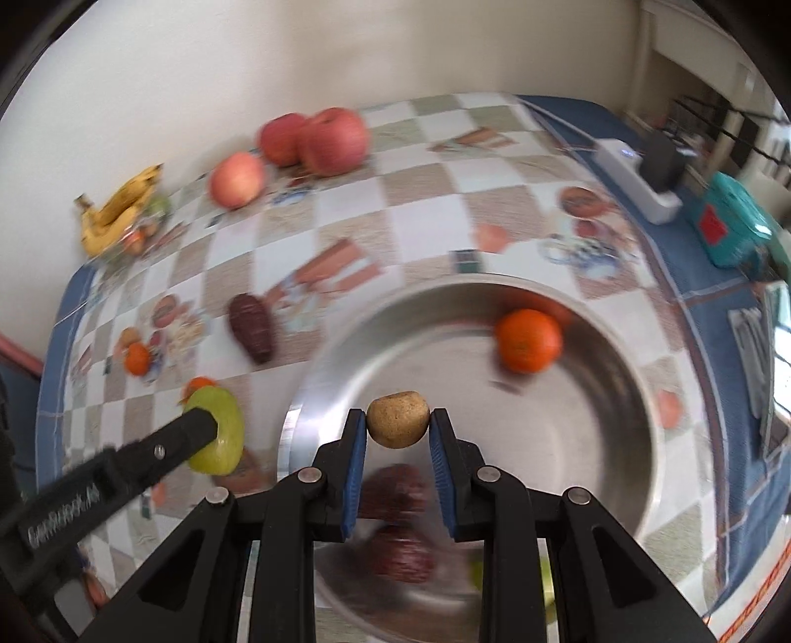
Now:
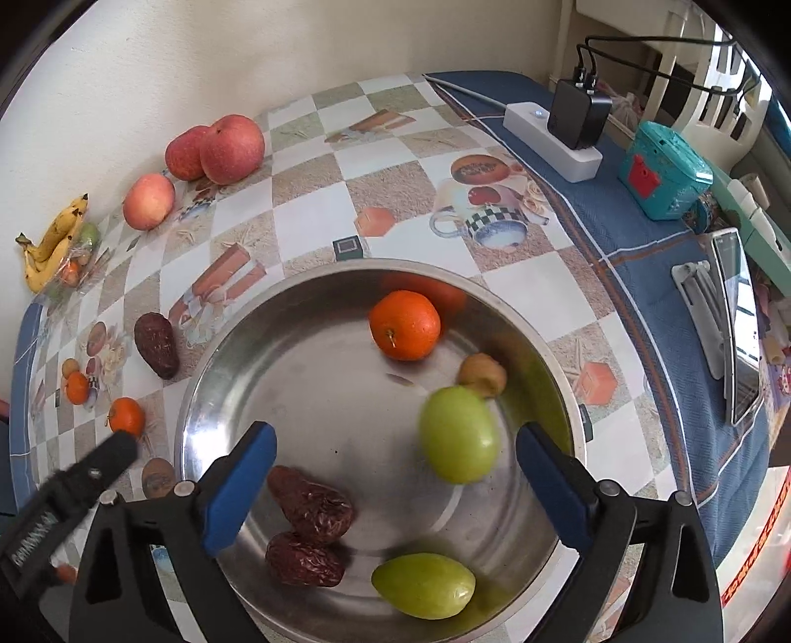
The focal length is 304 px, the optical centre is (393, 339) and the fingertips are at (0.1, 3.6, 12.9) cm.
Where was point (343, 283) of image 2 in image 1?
[470, 294]
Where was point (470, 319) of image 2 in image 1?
[579, 341]
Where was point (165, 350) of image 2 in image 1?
[263, 333]
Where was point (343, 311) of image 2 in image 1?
[465, 320]
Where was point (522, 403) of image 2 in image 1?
[613, 421]
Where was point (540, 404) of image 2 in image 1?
[628, 423]
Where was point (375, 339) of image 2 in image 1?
[499, 350]
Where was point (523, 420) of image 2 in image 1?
[612, 436]
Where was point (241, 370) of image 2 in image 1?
[360, 365]
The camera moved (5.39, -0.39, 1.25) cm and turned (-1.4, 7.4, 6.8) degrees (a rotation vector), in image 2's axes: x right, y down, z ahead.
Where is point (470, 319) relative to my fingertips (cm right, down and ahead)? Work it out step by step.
Match in image 1: (579, 341)
Lens distortion: too large to triangulate
Estimated depth ~ 17.3 cm
Right of the camera = (x - centre x) * depth / focal length = (470 - 393) * 17.3 / 304 = 4.4 cm
Down from the camera = (y - centre y) * depth / focal length = (319 - 339) * 17.3 / 304 = -1.1 cm
From the fingertips = (right, down, depth) - fingertips = (4.4, -1.1, 17.3) - (0.1, 3.6, 12.9) = (4.3, -4.7, 4.4) cm
Between the fingers? no
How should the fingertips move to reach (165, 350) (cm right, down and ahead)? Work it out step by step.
Match in image 1: (263, 333)
Lens distortion: too large to triangulate
Estimated depth ~ 19.1 cm
Right of the camera ~ -18.1 cm
Down from the camera ~ 0.8 cm
From the fingertips = (right, down, depth) - fingertips = (-18.1, 0.8, 19.1) - (0.1, 3.6, 12.9) = (-18.2, -2.8, 6.2) cm
Between the fingers? no
